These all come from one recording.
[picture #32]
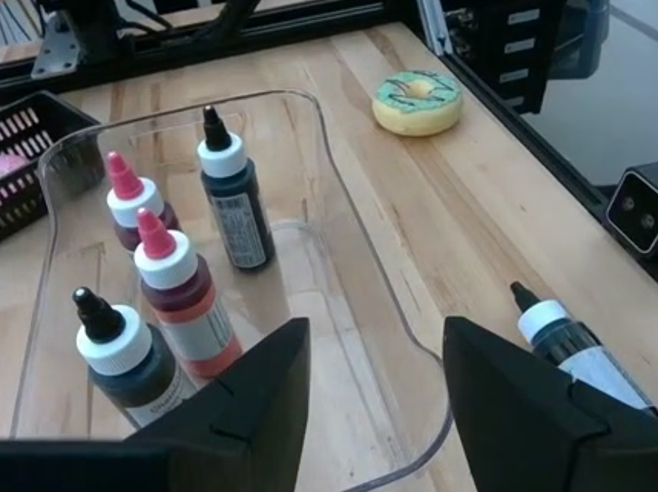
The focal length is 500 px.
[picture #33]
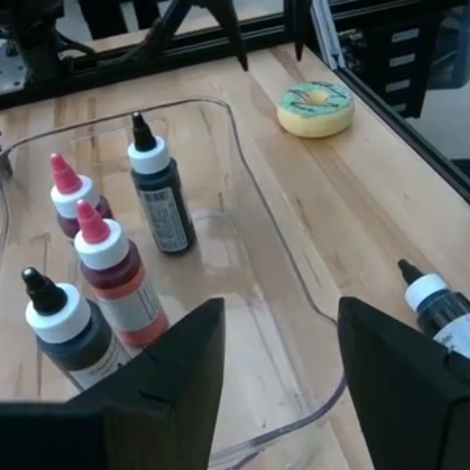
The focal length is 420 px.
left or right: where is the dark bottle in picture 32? Right.
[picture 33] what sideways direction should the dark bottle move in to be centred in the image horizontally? Left.
